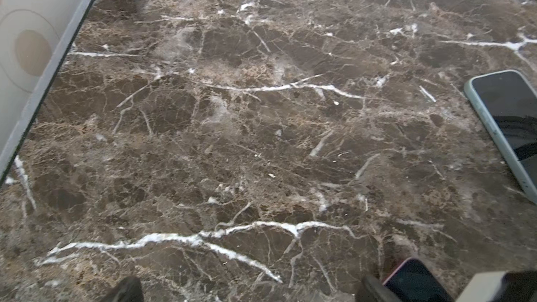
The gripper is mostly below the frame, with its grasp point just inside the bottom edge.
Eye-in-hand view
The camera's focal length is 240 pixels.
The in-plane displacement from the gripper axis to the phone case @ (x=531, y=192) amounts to 305 mm right and 64 mm down.
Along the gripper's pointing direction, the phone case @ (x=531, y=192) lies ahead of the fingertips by 148 mm.
